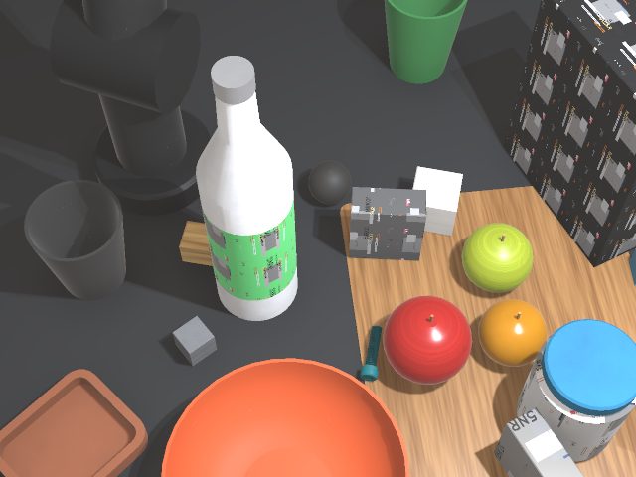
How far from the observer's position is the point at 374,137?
3.341ft

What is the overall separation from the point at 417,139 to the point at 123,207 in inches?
12.17

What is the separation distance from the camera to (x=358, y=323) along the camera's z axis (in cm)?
90.3

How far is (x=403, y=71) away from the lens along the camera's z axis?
3.422 ft

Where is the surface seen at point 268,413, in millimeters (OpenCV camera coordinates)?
(-42, 151, 842)

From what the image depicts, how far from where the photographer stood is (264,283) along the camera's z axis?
33.43 inches

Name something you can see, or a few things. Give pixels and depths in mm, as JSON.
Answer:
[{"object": "cup", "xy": [79, 233], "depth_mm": 925}, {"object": "bolt", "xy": [372, 356], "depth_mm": 873}]

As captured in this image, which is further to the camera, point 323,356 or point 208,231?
point 323,356

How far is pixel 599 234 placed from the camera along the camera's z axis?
0.90 metres

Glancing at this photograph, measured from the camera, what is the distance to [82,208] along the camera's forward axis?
0.90 meters

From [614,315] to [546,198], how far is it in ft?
0.45

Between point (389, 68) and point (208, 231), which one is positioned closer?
point (208, 231)

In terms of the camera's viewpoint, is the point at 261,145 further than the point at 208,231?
No

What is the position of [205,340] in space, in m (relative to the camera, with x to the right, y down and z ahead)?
(-0.100, 0.090, 0.866)

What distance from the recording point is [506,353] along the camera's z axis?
0.84 metres

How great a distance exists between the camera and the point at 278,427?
0.84 m

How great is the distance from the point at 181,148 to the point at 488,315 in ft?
1.10

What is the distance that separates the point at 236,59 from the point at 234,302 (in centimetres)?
27.9
